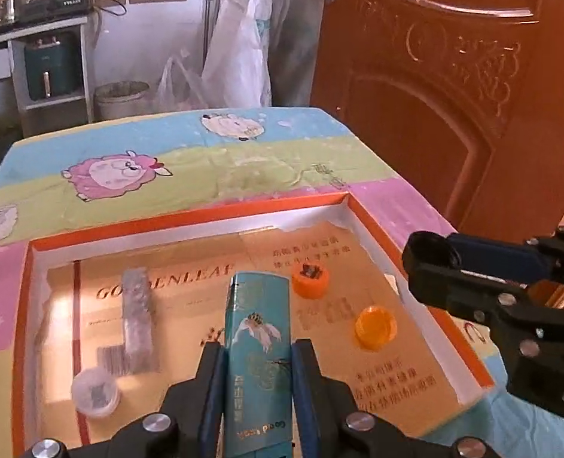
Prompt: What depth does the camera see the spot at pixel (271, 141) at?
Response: 503 millimeters

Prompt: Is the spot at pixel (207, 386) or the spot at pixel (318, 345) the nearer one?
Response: The spot at pixel (207, 386)

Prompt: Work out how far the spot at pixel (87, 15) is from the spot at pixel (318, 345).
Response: 1507 millimeters

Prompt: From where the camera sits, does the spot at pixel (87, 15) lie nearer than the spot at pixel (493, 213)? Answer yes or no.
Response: No

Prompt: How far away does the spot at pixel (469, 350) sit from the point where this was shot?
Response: 225 millimeters

